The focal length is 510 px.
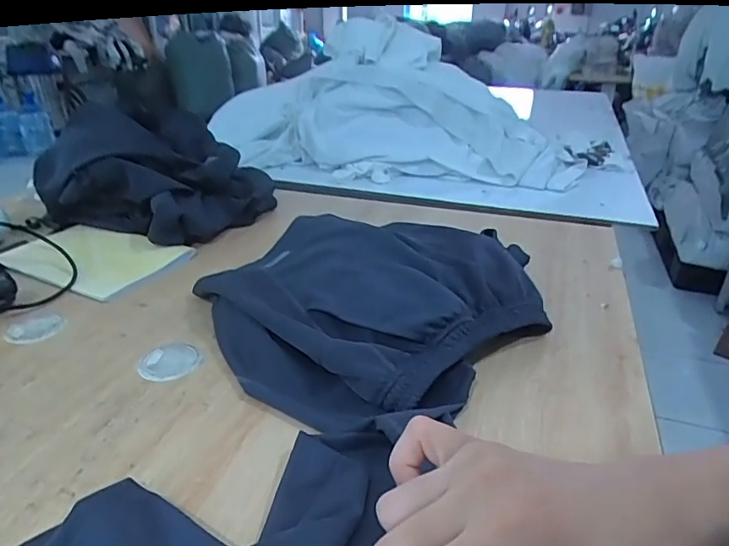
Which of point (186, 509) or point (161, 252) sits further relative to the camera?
point (161, 252)

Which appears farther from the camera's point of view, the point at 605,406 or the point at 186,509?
the point at 605,406

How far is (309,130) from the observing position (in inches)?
50.56

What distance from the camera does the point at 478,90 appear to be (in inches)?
50.32

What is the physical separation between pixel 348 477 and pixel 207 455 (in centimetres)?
14.0

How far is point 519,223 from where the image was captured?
0.951 m

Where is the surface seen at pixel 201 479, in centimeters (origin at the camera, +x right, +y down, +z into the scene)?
(-13.7, 17.3, 43.2)

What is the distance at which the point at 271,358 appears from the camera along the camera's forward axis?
0.532 metres

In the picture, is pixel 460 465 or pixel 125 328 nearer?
pixel 460 465

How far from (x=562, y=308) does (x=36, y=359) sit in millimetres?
633

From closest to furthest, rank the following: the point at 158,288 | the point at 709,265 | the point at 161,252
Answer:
1. the point at 158,288
2. the point at 161,252
3. the point at 709,265

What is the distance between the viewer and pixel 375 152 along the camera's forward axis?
46.76 inches

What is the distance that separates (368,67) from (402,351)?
2.963 feet

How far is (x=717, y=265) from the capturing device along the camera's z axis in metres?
2.202

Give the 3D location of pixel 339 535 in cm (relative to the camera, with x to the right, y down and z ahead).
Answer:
(-1.8, 18.7, 36.7)

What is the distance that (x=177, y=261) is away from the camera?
2.554ft

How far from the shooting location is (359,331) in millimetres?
545

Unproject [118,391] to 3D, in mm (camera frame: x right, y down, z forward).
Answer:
(-253, 123, 531)

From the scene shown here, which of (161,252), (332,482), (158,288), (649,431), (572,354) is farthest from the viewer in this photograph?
(161,252)

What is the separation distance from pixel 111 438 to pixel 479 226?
0.742m

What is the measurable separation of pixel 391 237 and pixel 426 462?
509mm

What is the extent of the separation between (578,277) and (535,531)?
637 mm

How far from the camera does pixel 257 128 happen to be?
135.0 cm
